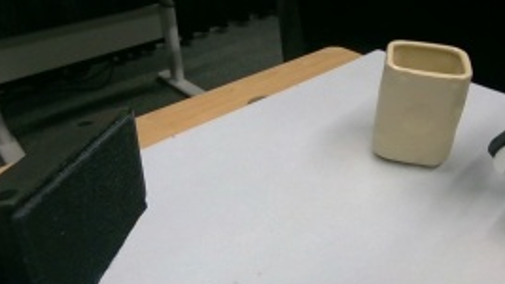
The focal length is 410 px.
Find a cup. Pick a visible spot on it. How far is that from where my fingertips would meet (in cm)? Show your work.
Where the fingertips would meet: pixel (338, 167), depth ≈ 11.2 cm
Cup: pixel (422, 103), depth ≈ 38.8 cm
Ahead = object depth - fingertip depth = 38.8 - 11.2 = 27.6 cm
Right of the fingertips ≈ 10.7 cm
Down from the fingertips ≈ -4.4 cm
Straight-line distance = √(ahead² + right² + down²) = √(27.6² + 10.7² + (-4.4)²) = 29.9 cm
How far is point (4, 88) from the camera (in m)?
1.893
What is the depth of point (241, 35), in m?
2.632
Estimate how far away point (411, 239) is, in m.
0.349
